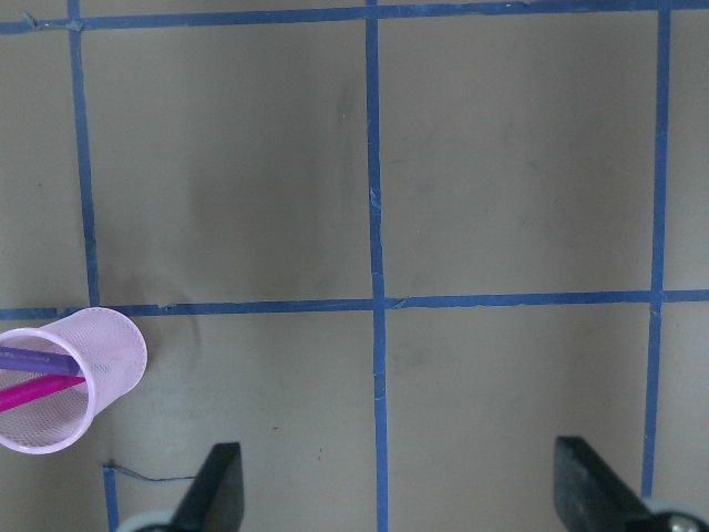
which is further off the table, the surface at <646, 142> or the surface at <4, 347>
surface at <4, 347>
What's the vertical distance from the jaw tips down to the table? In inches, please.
11
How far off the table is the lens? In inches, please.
17
